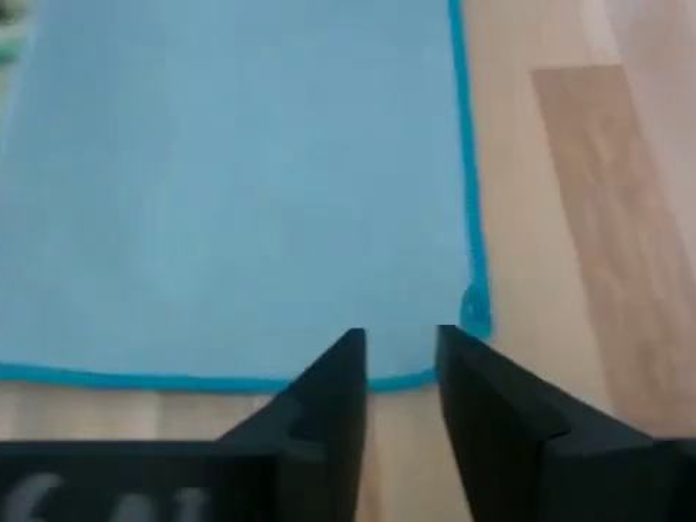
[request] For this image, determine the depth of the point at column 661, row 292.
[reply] Around 18.5 cm
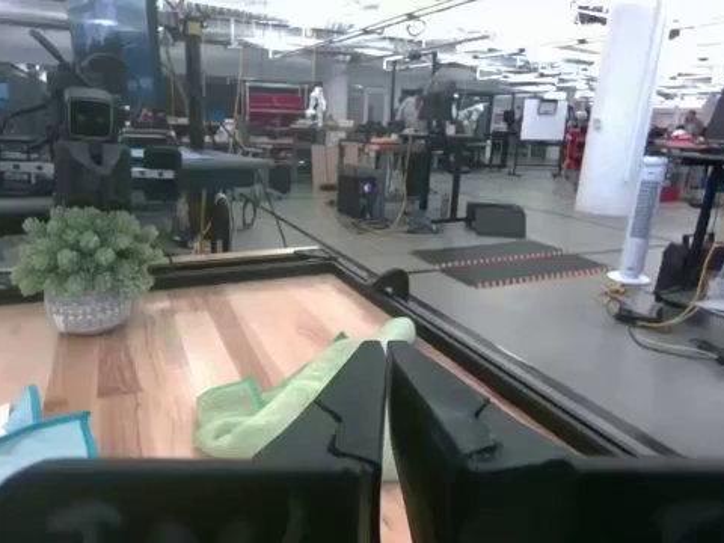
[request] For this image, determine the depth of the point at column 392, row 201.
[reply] Around 527.5 cm
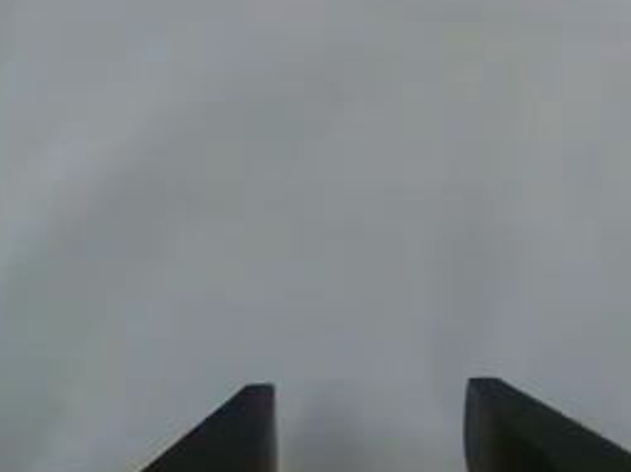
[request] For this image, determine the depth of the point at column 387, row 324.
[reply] Around 13.9 cm
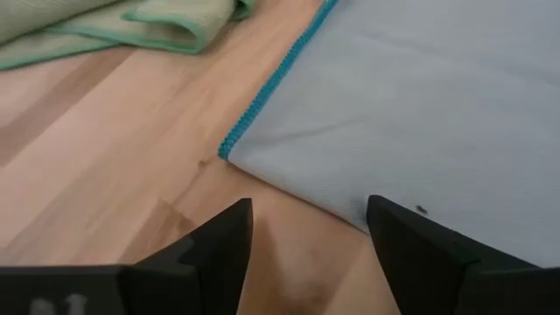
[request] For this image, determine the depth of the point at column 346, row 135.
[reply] Around 12.7 cm
